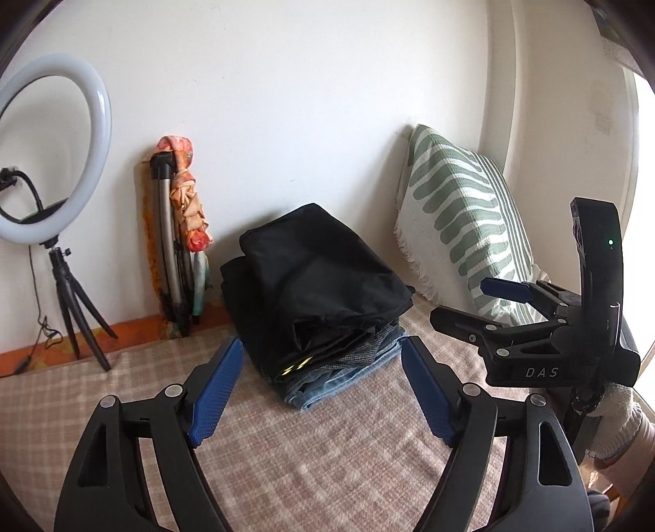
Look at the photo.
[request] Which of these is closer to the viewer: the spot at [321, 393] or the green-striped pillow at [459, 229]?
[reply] the spot at [321, 393]
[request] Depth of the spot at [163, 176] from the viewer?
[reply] 10.9 in
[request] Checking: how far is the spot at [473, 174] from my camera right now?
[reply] 22.5 in
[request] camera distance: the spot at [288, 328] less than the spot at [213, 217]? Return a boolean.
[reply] true
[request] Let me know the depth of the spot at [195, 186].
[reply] 14.3 in
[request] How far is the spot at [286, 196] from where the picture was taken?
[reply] 18.8 in
